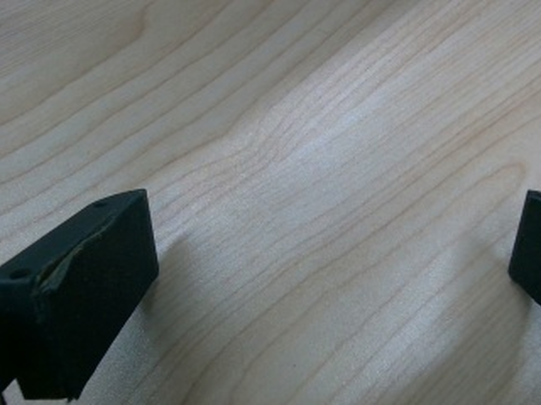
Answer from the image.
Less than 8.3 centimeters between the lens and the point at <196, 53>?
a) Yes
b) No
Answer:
b)
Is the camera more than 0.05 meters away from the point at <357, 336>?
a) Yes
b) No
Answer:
a)
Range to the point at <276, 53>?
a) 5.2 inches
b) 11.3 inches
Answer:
a)
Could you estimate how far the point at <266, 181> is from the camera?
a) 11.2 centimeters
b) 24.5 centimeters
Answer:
a)
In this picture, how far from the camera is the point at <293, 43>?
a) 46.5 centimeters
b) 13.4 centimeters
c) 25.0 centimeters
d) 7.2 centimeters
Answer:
b)
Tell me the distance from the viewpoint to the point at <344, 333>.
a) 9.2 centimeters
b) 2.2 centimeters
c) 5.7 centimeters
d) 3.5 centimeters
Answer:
a)
